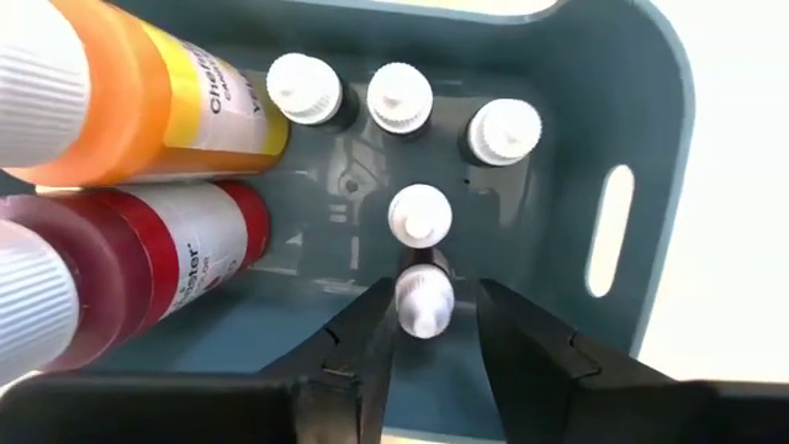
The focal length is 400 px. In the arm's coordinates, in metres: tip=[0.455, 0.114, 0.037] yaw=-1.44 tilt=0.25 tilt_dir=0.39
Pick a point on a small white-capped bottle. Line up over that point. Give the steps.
Small white-capped bottle: pixel (423, 300)
Where the gripper would land: (434, 295)
Error right in the image ~ -0.003 m
Error up in the image ~ 0.000 m
Image right, in the arm's axes = (cos(yaw), sin(yaw)) = (cos(-1.44), sin(-1.44)) = (0.130, -0.991)
Image up, in the arm's axes = (-sin(yaw), cos(yaw)) = (0.991, 0.130)
Move = error right * image right + error up * image up = -0.003 * (0.130, -0.991) + 0.000 * (0.991, 0.130) = (0.000, 0.003) m
New position = tip + move = (0.455, 0.114) + (0.000, 0.003) = (0.455, 0.117) m
Distance to move = sqrt(0.000**2 + 0.003**2) = 0.003 m
Lined up to begin with (within 0.02 m)? 0.003 < 0.02, so yes
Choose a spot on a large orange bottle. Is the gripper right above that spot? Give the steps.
Large orange bottle: pixel (160, 85)
Where the gripper would land: (434, 295)
Error right in the image ~ -0.051 m
Error up in the image ~ 0.049 m
Image right, in the arm's axes = (cos(yaw), sin(yaw)) = (cos(-1.44), sin(-1.44)) = (0.130, -0.991)
Image up, in the arm's axes = (-sin(yaw), cos(yaw)) = (0.991, 0.130)
Move = error right * image right + error up * image up = -0.051 * (0.130, -0.991) + 0.049 * (0.991, 0.130) = (0.042, 0.057) m
New position = tip + move = (0.455, 0.114) + (0.042, 0.057) = (0.497, 0.171) m
Distance to move = sqrt(0.042**2 + 0.057**2) = 0.071 m
Lined up (within 0.02 m)? 0.071 >= 0.02, so no
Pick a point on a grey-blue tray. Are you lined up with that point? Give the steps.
Grey-blue tray: pixel (652, 123)
Where the gripper would land: (434, 295)
Error right in the image ~ 0.047 m
Error up in the image ~ 0.044 m
Image right, in the arm's axes = (cos(yaw), sin(yaw)) = (cos(-1.44), sin(-1.44)) = (0.130, -0.991)
Image up, in the arm's axes = (-sin(yaw), cos(yaw)) = (0.991, 0.130)
Move = error right * image right + error up * image up = 0.047 * (0.130, -0.991) + 0.044 * (0.991, 0.130) = (0.050, -0.041) m
New position = tip + move = (0.455, 0.114) + (0.050, -0.041) = (0.505, 0.073) m
Distance to move = sqrt(0.050**2 + (-0.041)**2) = 0.065 m
Lined up (within 0.02 m)? 0.065 >= 0.02, so no
